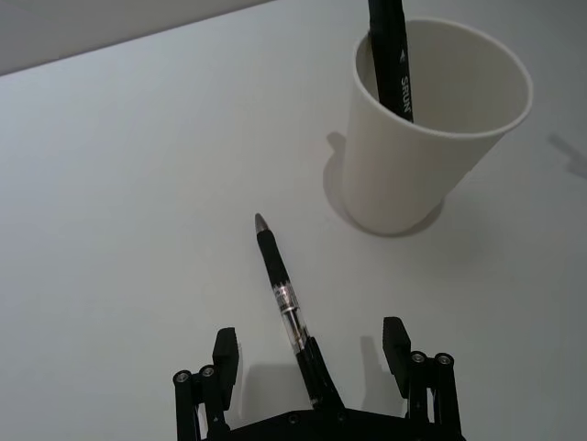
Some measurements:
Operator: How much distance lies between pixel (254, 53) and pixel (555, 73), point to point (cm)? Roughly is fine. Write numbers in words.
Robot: Thirty-two centimetres.
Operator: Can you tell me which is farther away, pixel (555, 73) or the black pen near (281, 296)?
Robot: Pixel (555, 73).
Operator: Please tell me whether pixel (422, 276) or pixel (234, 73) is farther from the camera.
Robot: Pixel (234, 73).
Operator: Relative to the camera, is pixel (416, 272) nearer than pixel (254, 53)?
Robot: Yes.
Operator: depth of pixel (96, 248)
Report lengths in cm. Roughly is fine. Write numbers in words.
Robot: Twenty-three centimetres.
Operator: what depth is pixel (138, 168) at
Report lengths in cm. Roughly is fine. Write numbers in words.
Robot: Twenty-seven centimetres.
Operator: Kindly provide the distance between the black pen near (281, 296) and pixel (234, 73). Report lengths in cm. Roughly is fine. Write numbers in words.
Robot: Twenty-two centimetres.
